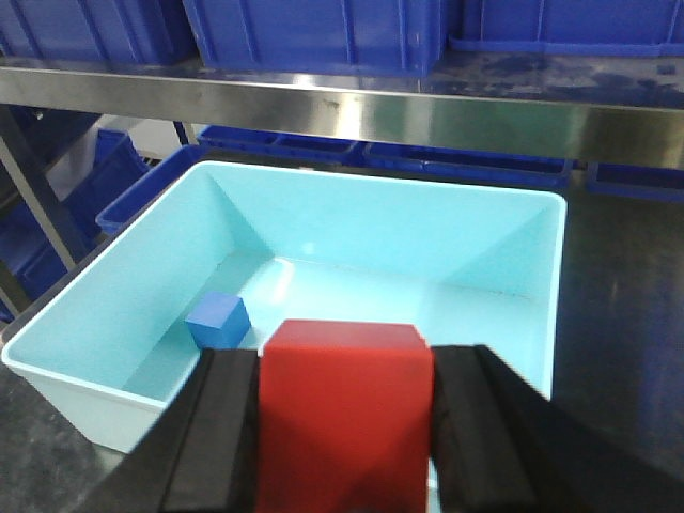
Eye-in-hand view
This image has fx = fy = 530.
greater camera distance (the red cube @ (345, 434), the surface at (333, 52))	the surface at (333, 52)
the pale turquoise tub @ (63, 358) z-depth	0.363 m
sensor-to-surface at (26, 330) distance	0.338 m
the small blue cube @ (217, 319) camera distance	0.417 m
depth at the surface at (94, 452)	0.379 m
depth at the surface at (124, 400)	0.300 m
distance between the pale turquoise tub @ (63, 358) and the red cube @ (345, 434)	0.327 m
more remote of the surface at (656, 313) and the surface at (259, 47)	the surface at (259, 47)
